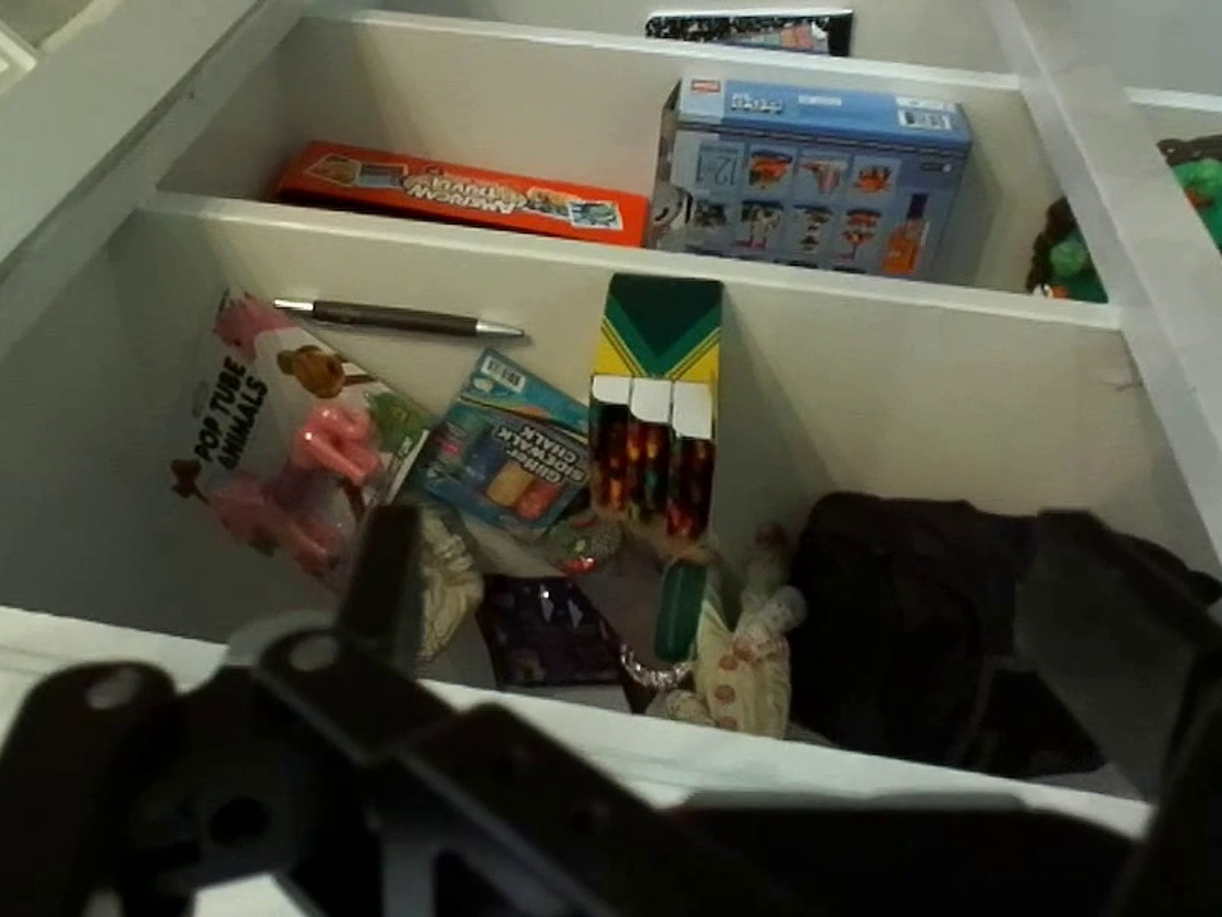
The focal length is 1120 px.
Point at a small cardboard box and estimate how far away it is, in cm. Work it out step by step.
Position in the image: (808, 173)
Endpoints: (658, 158), (957, 193)
Span in pixels = √((957 − 658)² + (193 − 158)²) = 301 px
Actual span ≈ 19.9 cm
Depth = focal length × actual span ÷ span in pixels = 1120 × 19.9 ÷ 301 = 74.0 cm
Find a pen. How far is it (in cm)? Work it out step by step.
Position in the image: (353, 315)
Endpoints: (276, 307), (522, 331)
Span in pixels = √((522 − 276)² + (331 − 307)²) = 247 px
Actual span ≈ 13.7 cm
Depth = focal length × actual span ÷ span in pixels = 1120 × 13.7 ÷ 247 = 62.1 cm
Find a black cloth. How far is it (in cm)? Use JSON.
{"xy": [917, 690], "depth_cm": 59.6}
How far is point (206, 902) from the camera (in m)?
0.25
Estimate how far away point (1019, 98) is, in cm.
75.4
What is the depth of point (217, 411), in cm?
66.9
